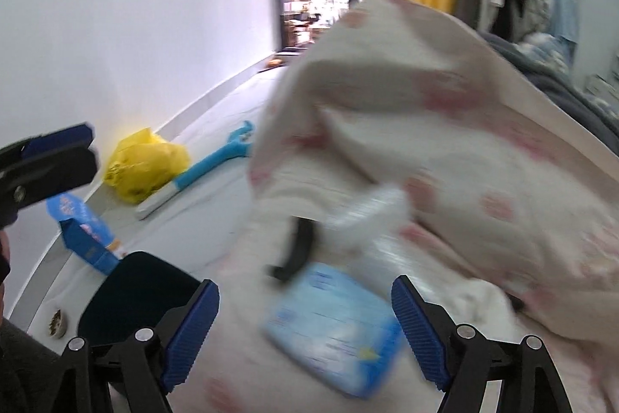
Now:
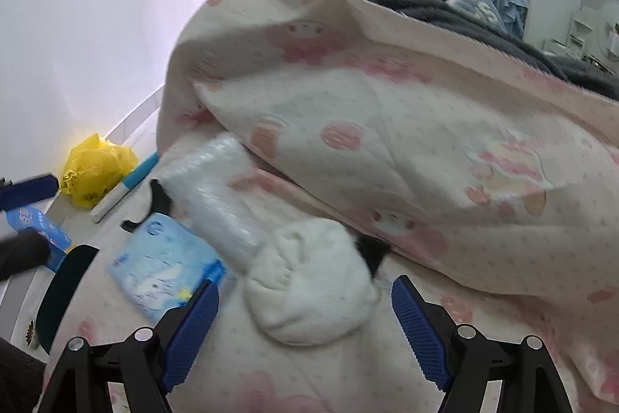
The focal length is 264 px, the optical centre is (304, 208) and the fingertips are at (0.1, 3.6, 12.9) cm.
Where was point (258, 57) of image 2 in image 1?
[400, 97]
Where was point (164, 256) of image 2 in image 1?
[339, 314]
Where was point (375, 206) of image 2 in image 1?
[513, 269]
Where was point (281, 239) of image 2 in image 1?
[457, 300]
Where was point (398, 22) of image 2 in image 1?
[534, 96]
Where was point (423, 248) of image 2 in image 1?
[537, 305]
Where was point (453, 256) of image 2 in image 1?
[556, 311]
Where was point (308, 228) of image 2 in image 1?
[473, 290]
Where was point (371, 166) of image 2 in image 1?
[518, 237]
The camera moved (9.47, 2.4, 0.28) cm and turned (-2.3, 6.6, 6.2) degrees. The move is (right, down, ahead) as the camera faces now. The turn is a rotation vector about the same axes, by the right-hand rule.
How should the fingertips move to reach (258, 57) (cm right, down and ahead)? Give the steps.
In image 1: (400, 97)
Lens distortion: too large to triangulate
Depth ≈ 21.5 cm
Right of the camera ≈ -4.4 cm
Down from the camera ≈ -14.2 cm
Offset = (right, down, depth) - fingertips = (-4.4, -14.2, 21.5) - (0.1, 3.6, 12.9) = (-4.5, -17.8, 8.6) cm
Would the fingertips close on that exact spot? no
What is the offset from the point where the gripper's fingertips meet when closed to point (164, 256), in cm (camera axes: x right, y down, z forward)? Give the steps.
In image 1: (339, 314)
Lens distortion: too large to triangulate
Depth ≈ 14.2 cm
Right of the camera ≈ -8.5 cm
Down from the camera ≈ 2.9 cm
Offset = (right, down, depth) - fingertips = (-8.5, 2.9, 14.2) - (0.1, 3.6, 12.9) = (-8.6, -0.7, 1.3) cm
Would the fingertips close on that exact spot? no
